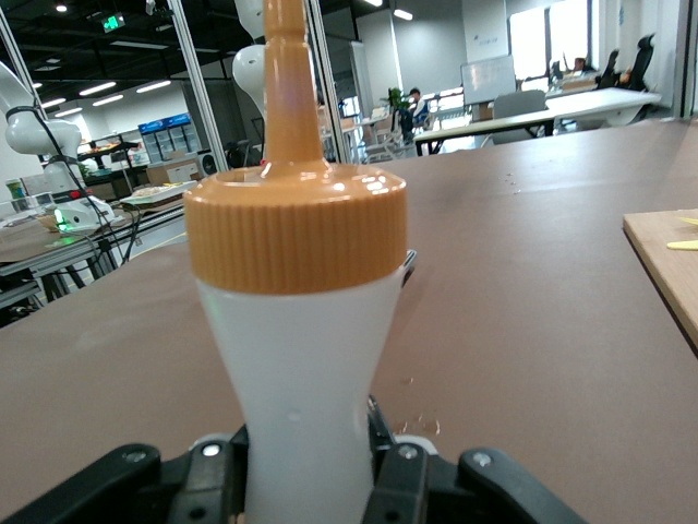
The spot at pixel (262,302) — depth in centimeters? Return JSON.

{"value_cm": 8.1}

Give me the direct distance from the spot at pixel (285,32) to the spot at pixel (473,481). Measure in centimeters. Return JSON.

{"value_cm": 11.1}

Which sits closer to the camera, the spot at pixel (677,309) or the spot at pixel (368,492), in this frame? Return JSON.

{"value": "spot at pixel (368,492)"}

